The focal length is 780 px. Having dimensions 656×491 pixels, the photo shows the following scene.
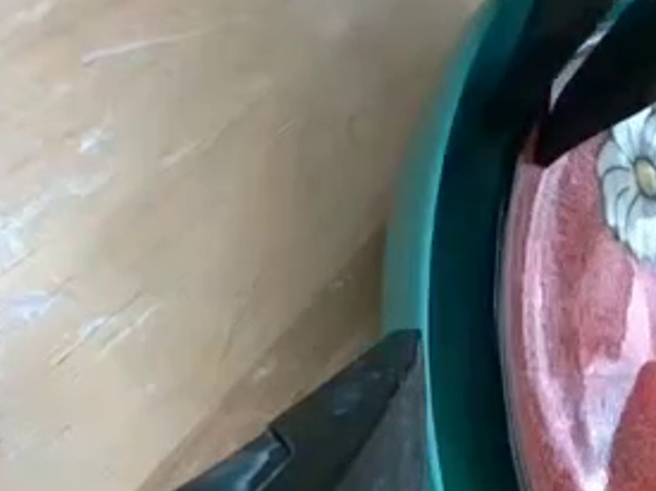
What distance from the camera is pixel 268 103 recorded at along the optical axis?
0.566 ft

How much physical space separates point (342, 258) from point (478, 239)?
0.03 m

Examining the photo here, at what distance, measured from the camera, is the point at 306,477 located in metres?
0.07

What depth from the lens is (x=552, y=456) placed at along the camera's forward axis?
0.588 ft

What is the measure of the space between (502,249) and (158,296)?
0.08 metres

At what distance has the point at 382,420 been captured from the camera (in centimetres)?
8.0

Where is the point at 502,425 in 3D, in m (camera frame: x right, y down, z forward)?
(0.040, 0.042, 0.176)

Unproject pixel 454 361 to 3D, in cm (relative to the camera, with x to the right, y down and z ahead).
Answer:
(2.8, 2.6, 17.1)

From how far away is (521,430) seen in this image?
0.559 ft

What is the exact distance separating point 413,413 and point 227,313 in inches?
2.70

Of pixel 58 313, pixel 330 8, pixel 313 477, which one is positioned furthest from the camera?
pixel 330 8

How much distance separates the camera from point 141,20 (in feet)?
0.51

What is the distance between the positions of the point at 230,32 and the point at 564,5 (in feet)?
0.24

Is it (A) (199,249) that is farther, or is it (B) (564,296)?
(B) (564,296)

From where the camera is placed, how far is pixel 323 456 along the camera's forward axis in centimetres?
7.0

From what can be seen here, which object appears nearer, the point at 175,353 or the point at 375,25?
the point at 175,353

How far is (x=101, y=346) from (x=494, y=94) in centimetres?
10.7

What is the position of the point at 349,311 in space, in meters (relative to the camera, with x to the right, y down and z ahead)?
(0.006, 0.015, 0.182)

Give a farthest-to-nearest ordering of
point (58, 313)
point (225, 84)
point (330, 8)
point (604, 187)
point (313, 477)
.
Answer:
1. point (604, 187)
2. point (330, 8)
3. point (225, 84)
4. point (58, 313)
5. point (313, 477)

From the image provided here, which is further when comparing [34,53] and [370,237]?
[370,237]

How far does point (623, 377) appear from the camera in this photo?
208 millimetres

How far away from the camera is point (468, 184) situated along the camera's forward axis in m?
0.18

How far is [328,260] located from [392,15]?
0.07 metres
